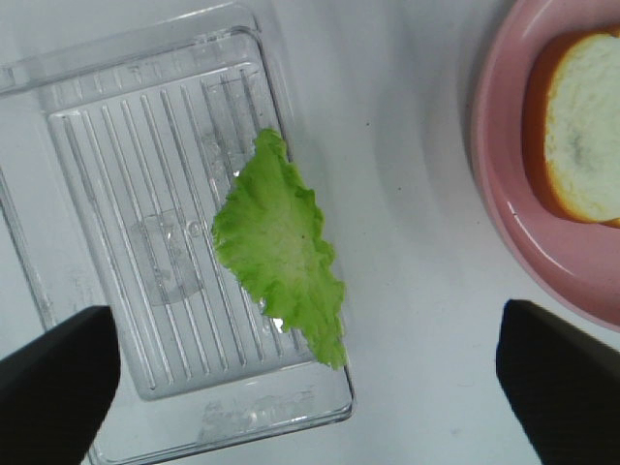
So if I just push forward from here, do I pass within 1 cm of the lettuce? Return a boolean.
false

How far ahead along the tool axis is the lettuce from the TCP?
approximately 13.3 cm

left or right for the bread
right

distance from camera to the bread?
approximately 22.7 cm

